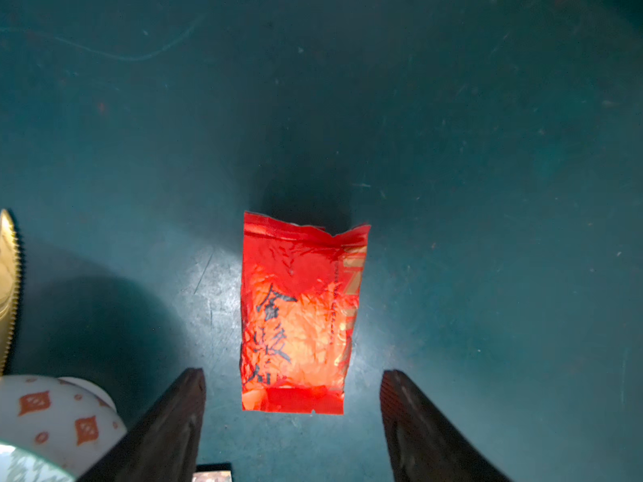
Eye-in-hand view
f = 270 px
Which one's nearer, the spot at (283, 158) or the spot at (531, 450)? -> the spot at (283, 158)
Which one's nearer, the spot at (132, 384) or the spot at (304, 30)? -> the spot at (304, 30)
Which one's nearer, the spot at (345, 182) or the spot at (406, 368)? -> the spot at (345, 182)
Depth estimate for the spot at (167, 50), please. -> 10.3 centimeters
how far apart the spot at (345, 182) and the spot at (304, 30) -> 6.1 centimeters
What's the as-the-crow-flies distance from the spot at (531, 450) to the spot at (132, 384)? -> 25.8 centimeters
